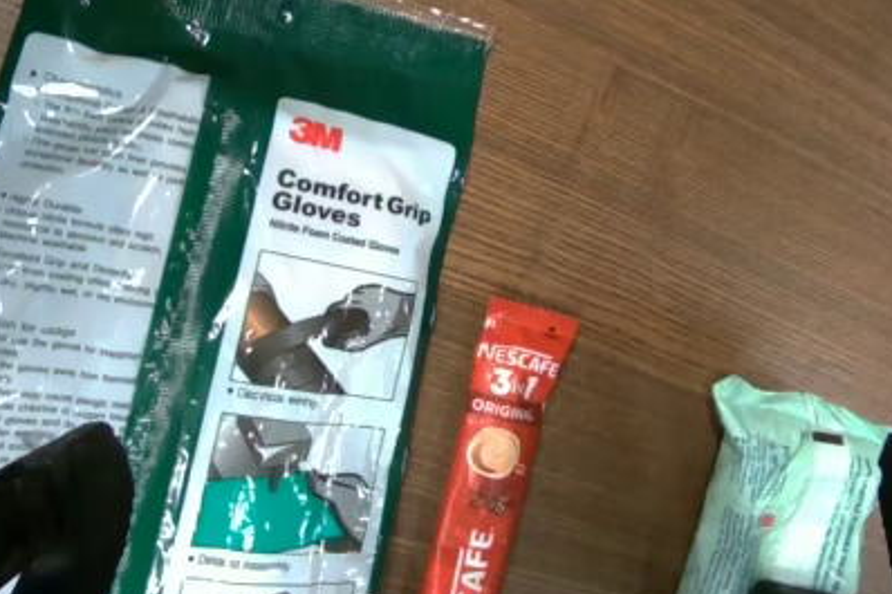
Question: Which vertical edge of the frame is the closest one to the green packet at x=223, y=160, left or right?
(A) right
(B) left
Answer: B

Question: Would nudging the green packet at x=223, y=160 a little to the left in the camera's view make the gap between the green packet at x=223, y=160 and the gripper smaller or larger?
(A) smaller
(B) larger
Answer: B

